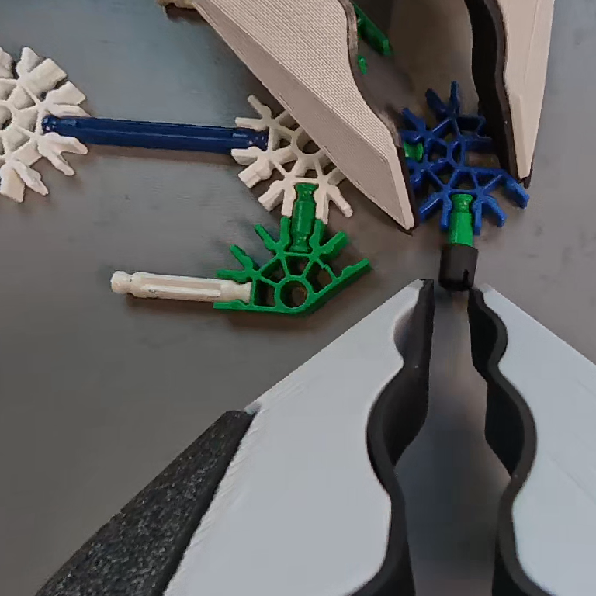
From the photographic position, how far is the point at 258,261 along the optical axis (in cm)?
16.4

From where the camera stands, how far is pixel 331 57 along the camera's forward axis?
125 mm

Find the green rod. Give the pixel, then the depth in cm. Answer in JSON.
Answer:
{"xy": [459, 226], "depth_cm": 14.7}

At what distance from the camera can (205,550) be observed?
0.252 feet

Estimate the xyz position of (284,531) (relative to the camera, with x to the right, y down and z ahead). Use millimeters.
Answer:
(-1, 29, 77)

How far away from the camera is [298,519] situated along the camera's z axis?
3.10 inches

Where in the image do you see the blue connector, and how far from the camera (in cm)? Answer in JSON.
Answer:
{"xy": [457, 162], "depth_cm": 15.5}

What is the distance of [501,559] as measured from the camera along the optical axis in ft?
0.223

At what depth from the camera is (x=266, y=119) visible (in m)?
0.167

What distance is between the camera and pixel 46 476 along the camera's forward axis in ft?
0.543

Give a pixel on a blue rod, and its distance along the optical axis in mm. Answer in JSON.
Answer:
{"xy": [147, 134], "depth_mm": 174}

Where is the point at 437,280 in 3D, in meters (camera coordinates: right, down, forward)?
(0.036, -0.004, 0.153)

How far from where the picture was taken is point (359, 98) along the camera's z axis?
129mm
